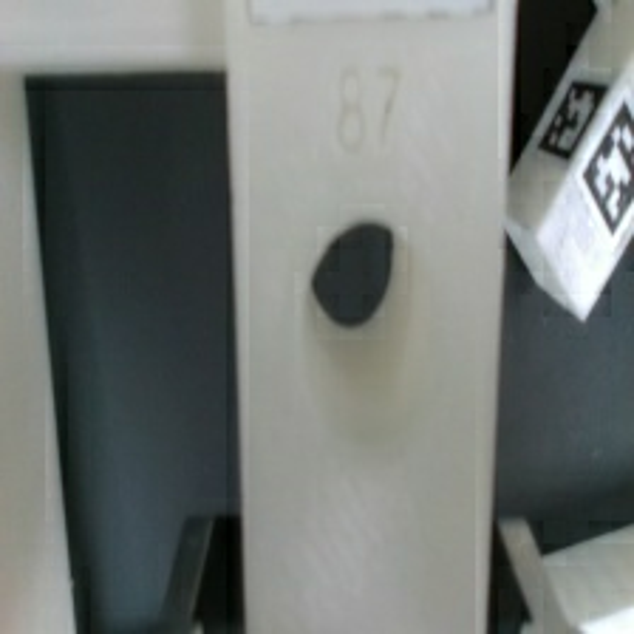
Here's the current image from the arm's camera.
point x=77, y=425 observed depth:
0.191 m.
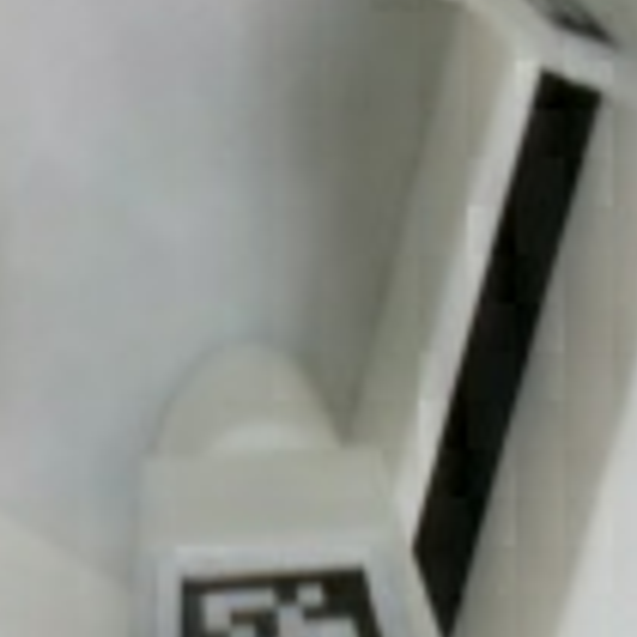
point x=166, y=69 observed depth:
0.143 m.
